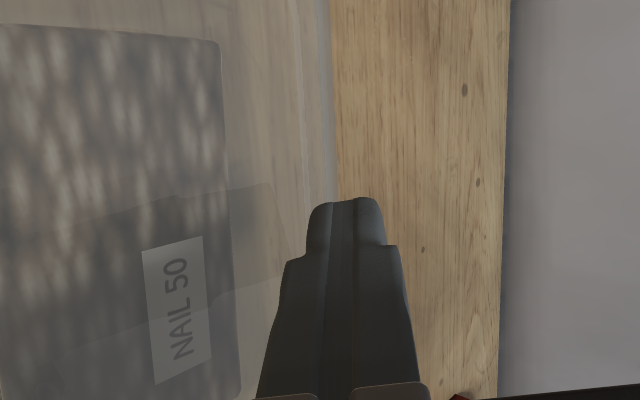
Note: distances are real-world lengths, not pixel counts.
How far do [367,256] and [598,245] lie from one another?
376mm

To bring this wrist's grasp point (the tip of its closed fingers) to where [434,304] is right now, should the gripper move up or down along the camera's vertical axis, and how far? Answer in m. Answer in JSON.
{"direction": "down", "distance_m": 0.067}

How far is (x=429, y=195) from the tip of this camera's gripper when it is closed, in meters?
0.214

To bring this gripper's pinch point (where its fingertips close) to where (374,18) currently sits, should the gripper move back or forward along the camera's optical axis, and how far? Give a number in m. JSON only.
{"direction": "forward", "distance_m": 0.131}

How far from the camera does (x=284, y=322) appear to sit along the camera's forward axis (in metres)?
0.100

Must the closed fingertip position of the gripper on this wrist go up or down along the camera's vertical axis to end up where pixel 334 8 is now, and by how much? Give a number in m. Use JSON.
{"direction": "up", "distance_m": 0.111}

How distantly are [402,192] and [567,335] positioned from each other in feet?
0.804

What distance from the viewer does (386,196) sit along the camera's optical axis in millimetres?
315

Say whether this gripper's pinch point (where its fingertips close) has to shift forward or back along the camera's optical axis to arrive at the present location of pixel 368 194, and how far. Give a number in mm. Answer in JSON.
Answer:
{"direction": "forward", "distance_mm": 147}

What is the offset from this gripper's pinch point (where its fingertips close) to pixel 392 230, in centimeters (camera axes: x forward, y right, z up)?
(17.2, 3.7, -0.8)

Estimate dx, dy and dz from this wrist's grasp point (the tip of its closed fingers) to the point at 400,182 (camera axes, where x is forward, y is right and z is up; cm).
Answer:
(17.2, 4.3, 2.4)

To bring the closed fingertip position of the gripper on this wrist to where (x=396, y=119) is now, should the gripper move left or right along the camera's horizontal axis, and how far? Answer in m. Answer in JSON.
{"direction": "right", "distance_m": 0.038}

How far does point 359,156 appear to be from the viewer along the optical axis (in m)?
0.289

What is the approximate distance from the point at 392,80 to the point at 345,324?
0.762ft

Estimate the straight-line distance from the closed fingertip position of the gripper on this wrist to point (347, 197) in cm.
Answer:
13.3

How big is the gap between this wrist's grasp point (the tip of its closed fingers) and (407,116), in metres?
0.187

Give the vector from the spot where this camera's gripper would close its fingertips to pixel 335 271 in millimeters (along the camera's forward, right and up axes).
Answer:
(-39, -6, -4)

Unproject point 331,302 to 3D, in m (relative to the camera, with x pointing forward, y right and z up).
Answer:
(0.103, 0.002, -0.021)

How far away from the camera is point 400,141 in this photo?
31.9 centimetres

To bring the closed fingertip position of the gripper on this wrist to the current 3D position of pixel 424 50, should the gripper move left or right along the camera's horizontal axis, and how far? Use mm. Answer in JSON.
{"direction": "right", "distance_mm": 59}
